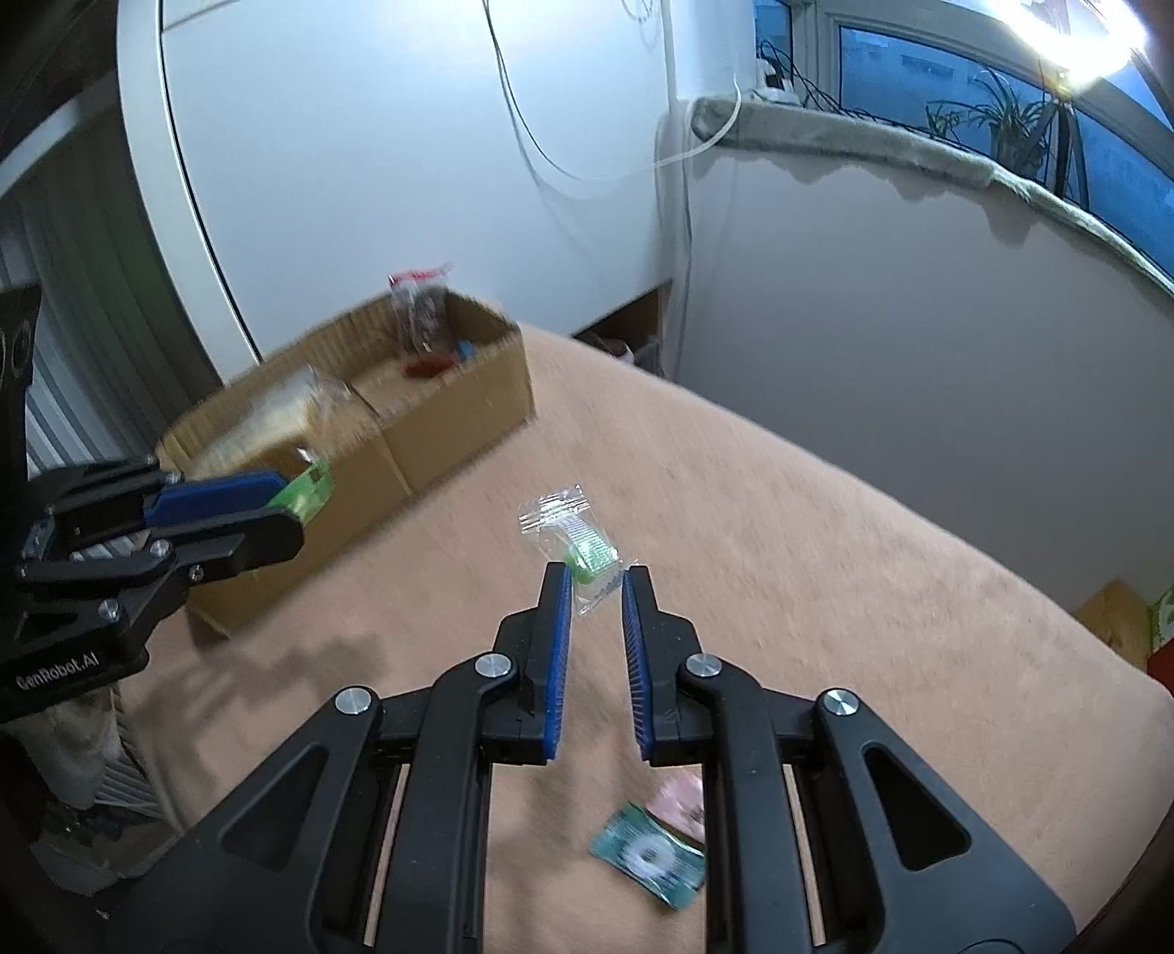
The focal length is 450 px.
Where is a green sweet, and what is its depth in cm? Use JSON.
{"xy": [577, 544], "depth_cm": 12.8}
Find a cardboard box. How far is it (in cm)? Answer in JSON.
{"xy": [456, 412], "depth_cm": 24.1}
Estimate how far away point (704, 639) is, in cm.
18.3
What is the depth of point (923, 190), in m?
0.356
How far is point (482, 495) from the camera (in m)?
0.252
